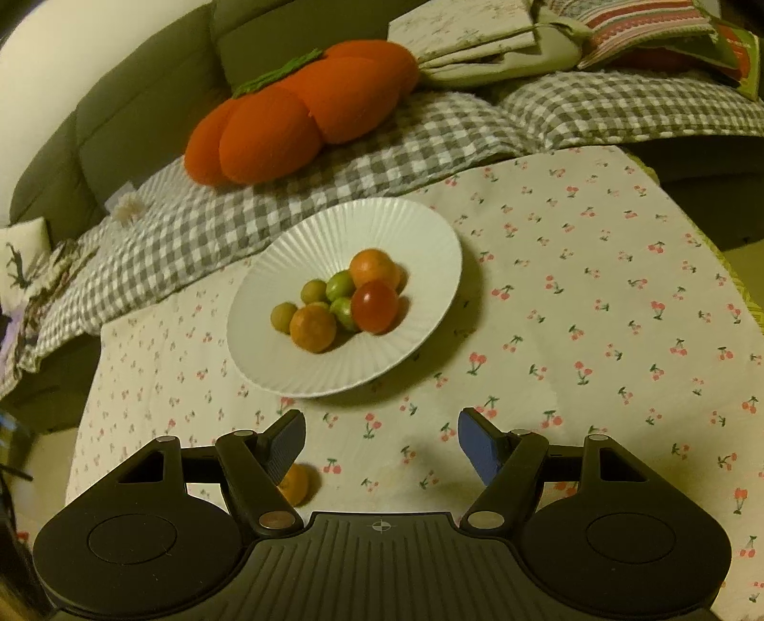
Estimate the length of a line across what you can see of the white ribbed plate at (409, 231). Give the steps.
Real span: about 21.3 cm
Opposite edges: (236, 366), (451, 226)
Apparent span = sqrt((451 - 236)^2 + (366 - 226)^2) = 257 px
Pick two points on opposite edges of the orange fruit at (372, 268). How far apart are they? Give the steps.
Real span: about 4.2 cm
Opposite edges: (349, 267), (399, 270)
Apparent span = sqrt((399 - 349)^2 + (270 - 267)^2) = 50 px
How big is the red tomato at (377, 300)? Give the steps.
Real span: about 3.9 cm
Opposite edges: (359, 327), (388, 286)
Apparent span = sqrt((388 - 359)^2 + (327 - 286)^2) = 50 px
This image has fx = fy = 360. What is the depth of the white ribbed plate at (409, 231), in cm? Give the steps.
Distance from the camera = focal length * real span / apparent span = 360 * 21.3 / 257 = 29.8 cm
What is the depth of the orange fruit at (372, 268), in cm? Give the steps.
Distance from the camera = focal length * real span / apparent span = 360 * 4.2 / 50 = 30.2 cm
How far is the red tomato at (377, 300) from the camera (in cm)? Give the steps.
Distance from the camera = focal length * real span / apparent span = 360 * 3.9 / 50 = 28.1 cm
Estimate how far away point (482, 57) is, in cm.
42.7
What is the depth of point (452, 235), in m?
0.28
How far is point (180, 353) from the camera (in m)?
0.38
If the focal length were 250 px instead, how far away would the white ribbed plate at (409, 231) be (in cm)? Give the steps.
Distance from the camera = focal length * real span / apparent span = 250 * 21.3 / 257 = 20.7 cm
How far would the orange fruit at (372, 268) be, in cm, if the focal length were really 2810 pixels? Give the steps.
Distance from the camera = focal length * real span / apparent span = 2810 * 4.2 / 50 = 236.0 cm
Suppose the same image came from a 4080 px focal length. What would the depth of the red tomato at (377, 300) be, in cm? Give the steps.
Distance from the camera = focal length * real span / apparent span = 4080 * 3.9 / 50 = 318.2 cm
